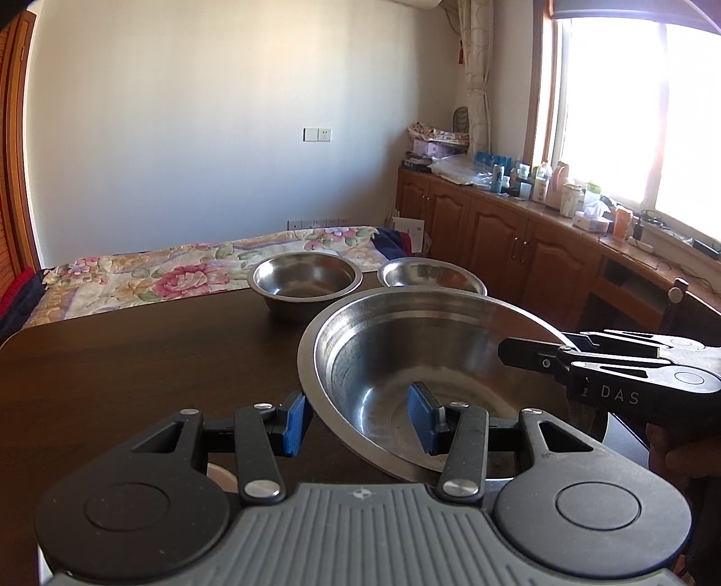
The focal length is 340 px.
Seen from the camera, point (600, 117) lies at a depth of 1.142 meters.
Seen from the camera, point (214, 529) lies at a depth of 0.046 meters.
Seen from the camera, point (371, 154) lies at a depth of 1.904 meters.
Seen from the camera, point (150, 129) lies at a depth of 1.319 meters.
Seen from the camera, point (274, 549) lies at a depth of 0.044 meters.
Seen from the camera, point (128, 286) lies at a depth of 0.879 meters.
